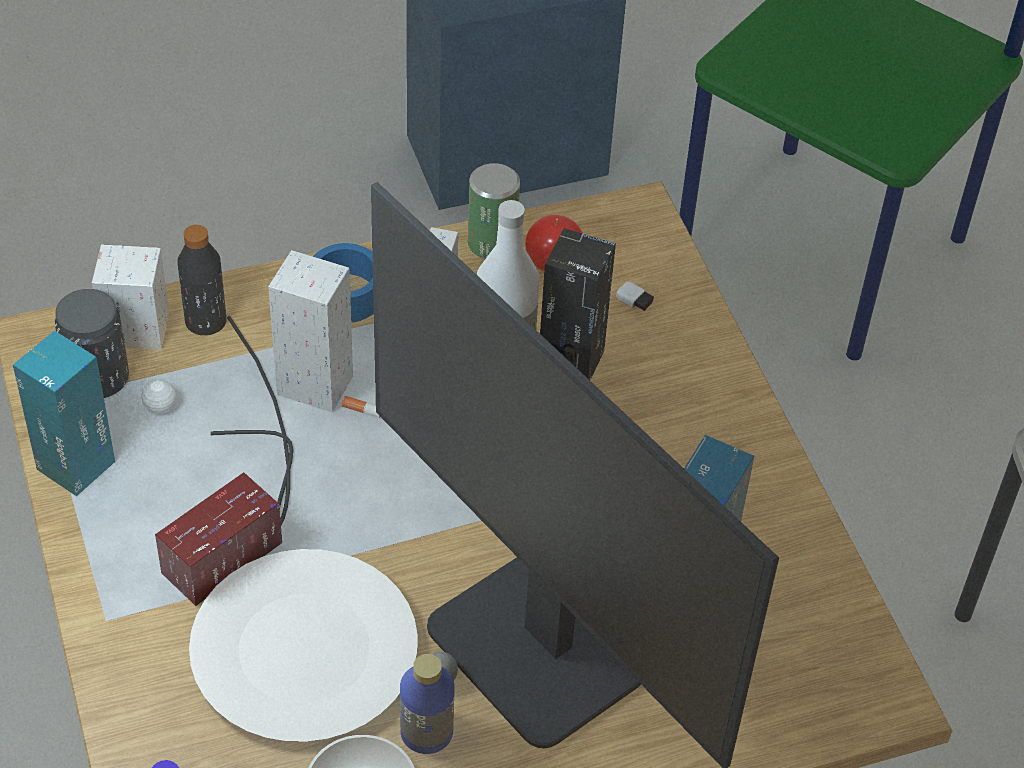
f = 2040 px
Find the distance between the ball at (x=159, y=396) and the camera. In meters, please. Answer in a sentence.
=> The scene depth at the ball at (x=159, y=396) is 2.51 m.
Find the depth of the box at (x=311, y=330). In meters, please. Answer in a sentence.
=> The distance between the lens and the box at (x=311, y=330) is 2.44 m.
Out of point (x=36, y=267) and point (x=582, y=361), which one is the farther away? Answer in a sentence.
=> Comparing how far point (x=36, y=267) and point (x=582, y=361) are from the camera, the farther is point (x=36, y=267).
